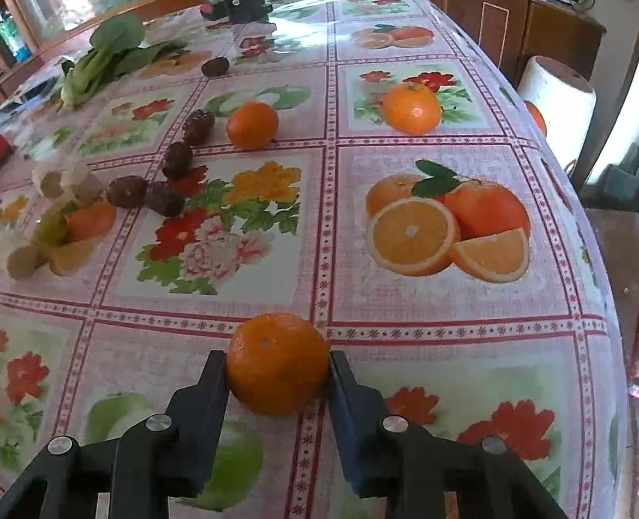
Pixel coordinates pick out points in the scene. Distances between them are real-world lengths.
Q1. Pixel (469, 344) is how far from pixel (380, 485)? Roughly is fine. Don't use digits.
A1. Eight centimetres.

Q2. Say the depth of pixel (302, 305). Roughly is fine. Don't use digits.
A2. Fourteen centimetres.

Q3. How far is pixel (469, 344) from where the picture was taken? Roughly is fine. Don't use digits.
A3. Twelve centimetres.

Q4. How far is pixel (12, 371) away from pixel (302, 305)? Roughly is fine. Don't use digits.
A4. Eighteen centimetres.

Q5. For this image, determine the depth of pixel (63, 383). Roughly is fine. Don't use digits.
A5. Thirteen centimetres.

Q6. depth from camera for pixel (270, 48)
Roughly is fine. Don't use digits.
A6. Thirty centimetres.

